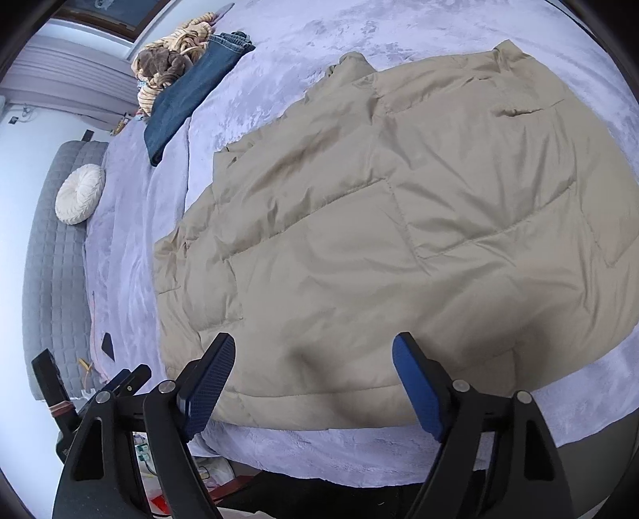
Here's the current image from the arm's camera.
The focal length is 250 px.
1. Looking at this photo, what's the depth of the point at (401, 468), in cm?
15.0 centimeters
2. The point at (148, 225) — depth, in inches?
18.2 inches
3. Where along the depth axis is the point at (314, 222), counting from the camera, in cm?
16.1 centimeters
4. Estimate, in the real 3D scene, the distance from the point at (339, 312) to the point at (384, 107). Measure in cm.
15.0 centimeters
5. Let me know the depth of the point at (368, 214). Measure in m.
0.142 meters
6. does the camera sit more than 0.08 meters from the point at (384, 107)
yes
